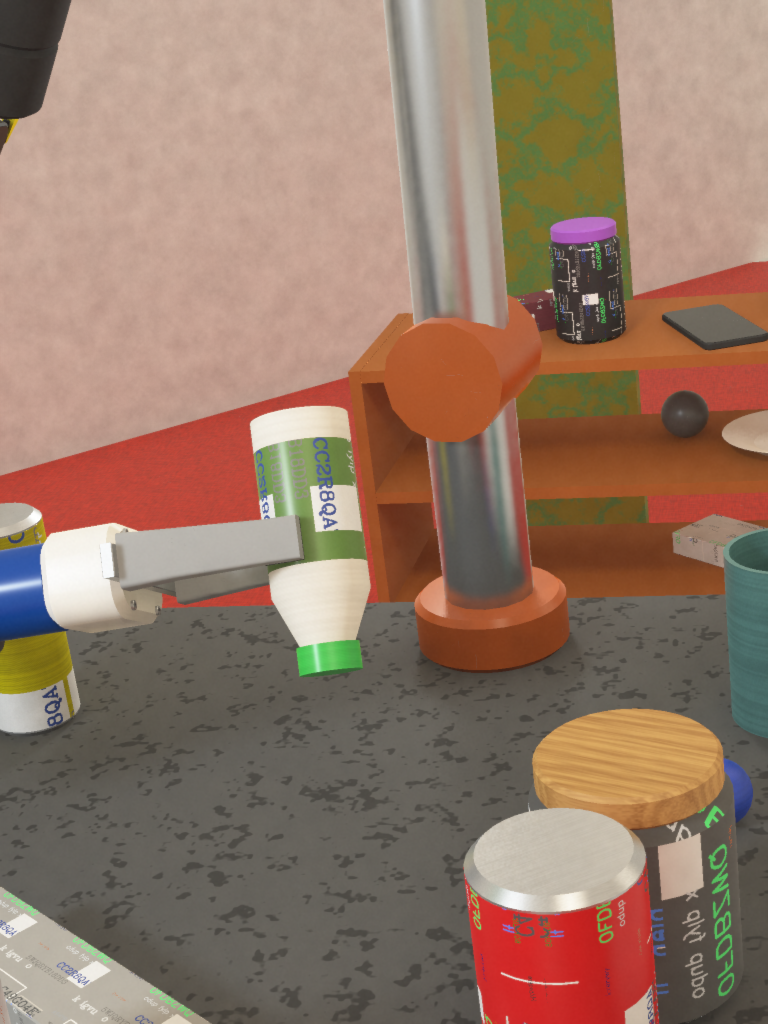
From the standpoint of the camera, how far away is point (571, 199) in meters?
2.663

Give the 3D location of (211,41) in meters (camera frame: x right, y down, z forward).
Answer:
(-0.418, -1.141, 4.132)

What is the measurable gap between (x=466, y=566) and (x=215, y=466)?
9.813 feet

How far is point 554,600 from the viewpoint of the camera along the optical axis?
103.8 cm

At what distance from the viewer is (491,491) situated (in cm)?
100.9

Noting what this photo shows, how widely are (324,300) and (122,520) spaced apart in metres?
1.038

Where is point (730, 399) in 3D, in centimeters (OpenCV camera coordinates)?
(81.1, -26.3, 398.5)

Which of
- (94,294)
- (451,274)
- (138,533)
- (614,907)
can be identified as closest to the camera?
(614,907)

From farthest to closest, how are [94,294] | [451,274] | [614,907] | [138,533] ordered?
[94,294]
[451,274]
[138,533]
[614,907]

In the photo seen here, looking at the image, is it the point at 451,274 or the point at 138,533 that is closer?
the point at 138,533

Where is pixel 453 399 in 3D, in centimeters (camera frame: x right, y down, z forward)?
(4.0, -6.4, 97.6)

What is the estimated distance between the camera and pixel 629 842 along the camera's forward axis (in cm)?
61.5

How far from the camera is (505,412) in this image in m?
1.000

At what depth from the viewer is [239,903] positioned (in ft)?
2.722

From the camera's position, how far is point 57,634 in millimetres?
1017

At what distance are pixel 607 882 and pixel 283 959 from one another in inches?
9.39

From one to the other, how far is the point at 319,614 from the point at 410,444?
1.304 metres

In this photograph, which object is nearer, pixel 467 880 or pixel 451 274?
pixel 467 880

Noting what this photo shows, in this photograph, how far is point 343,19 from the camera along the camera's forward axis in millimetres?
4302

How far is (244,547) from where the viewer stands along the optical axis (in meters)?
0.779

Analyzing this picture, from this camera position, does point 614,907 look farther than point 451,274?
No

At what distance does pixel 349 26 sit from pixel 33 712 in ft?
11.697

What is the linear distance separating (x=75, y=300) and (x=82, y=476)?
43.4 centimetres
